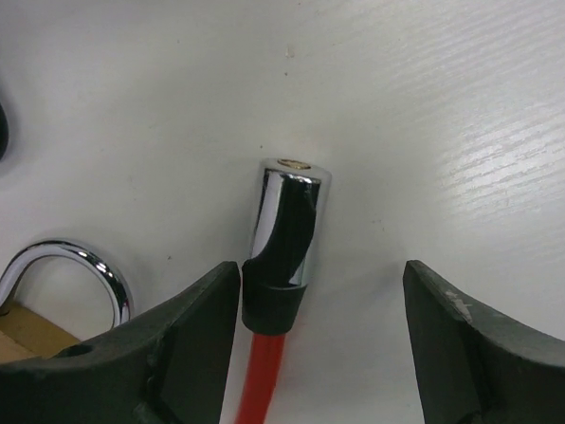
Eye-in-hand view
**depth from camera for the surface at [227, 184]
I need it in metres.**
0.157 m

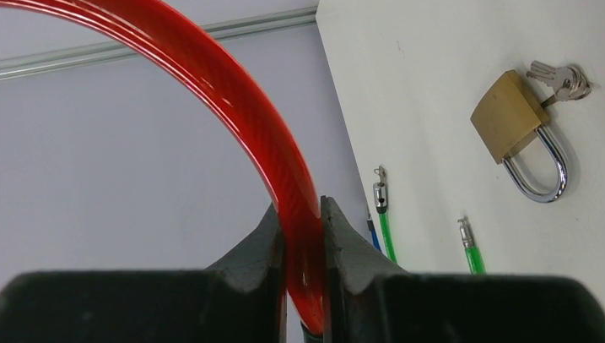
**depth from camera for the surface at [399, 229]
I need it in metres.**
0.623 m

